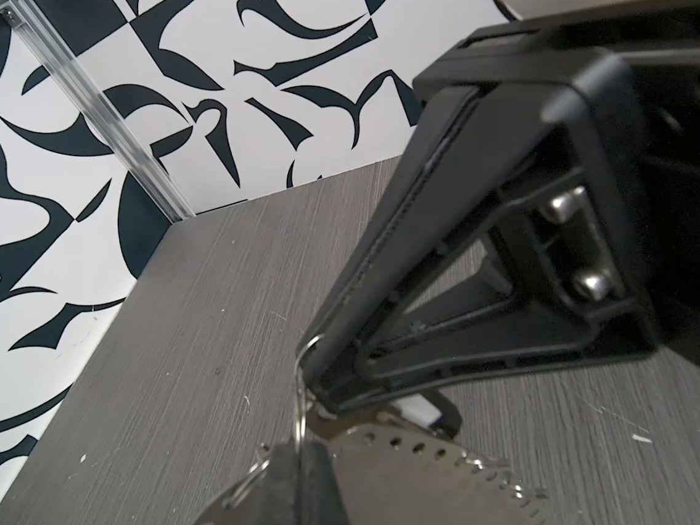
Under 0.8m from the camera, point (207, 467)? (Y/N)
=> Y.
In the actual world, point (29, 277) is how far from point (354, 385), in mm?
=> 618mm.
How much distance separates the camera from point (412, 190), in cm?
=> 10.6cm.
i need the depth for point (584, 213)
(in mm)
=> 90mm.
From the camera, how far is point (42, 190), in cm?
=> 56.2cm.
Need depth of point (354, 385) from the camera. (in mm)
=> 110mm.
